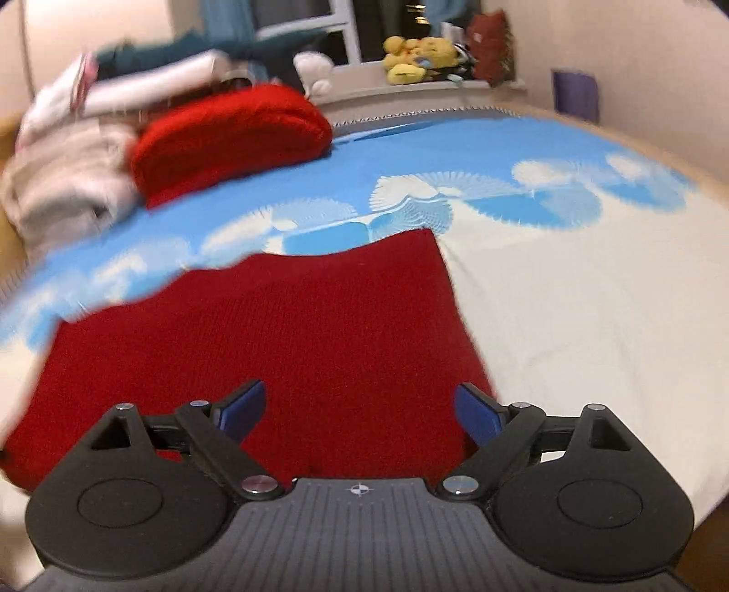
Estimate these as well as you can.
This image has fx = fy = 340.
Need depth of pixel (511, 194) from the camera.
54.2 cm from the camera.

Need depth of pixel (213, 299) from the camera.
36.9 cm from the camera.

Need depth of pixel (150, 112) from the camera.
78.4 cm from the camera.

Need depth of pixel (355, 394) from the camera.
23.1 cm from the camera.

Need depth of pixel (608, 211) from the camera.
45.0 cm from the camera.

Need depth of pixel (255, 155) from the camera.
85.5 cm from the camera.

